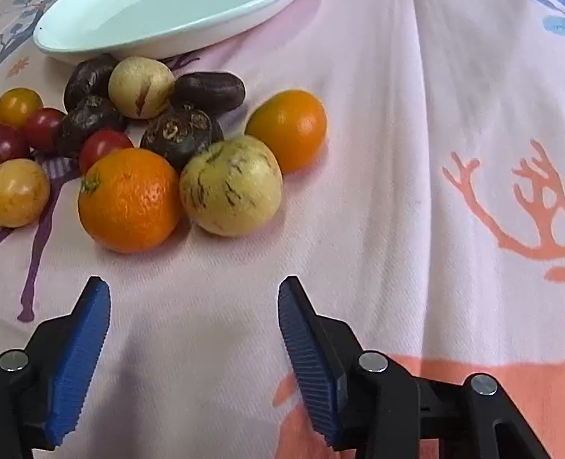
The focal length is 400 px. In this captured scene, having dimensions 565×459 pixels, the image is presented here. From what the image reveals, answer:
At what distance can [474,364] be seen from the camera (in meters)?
0.12

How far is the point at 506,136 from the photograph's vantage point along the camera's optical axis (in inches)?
6.94

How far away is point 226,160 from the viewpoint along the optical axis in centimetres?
14.3

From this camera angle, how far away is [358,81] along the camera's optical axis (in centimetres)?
21.4

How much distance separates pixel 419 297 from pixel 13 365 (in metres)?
0.13

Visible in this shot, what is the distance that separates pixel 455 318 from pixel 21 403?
0.14m

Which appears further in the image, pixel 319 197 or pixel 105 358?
pixel 319 197

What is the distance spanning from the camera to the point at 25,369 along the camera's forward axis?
0.221ft

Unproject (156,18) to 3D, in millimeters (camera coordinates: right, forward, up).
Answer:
(-102, 290, 181)

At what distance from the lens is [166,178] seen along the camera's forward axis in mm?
152

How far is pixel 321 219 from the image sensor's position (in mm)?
166

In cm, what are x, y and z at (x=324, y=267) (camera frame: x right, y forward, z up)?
(1.7, 15.3, -1.5)

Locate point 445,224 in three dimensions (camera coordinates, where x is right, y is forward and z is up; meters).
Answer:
(0.069, 0.156, 0.001)

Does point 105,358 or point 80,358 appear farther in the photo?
point 105,358

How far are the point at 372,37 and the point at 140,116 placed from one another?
0.16 metres

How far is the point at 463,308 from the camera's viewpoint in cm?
13.5

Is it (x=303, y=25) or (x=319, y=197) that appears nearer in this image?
(x=319, y=197)

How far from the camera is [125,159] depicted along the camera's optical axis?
0.485 feet

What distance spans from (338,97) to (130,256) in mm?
138

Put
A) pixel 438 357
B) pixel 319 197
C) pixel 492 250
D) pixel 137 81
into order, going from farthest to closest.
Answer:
pixel 137 81 → pixel 319 197 → pixel 492 250 → pixel 438 357

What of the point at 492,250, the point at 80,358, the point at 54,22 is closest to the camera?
the point at 80,358

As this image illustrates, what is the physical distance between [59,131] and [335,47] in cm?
17.8

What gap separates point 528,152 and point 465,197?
50 mm
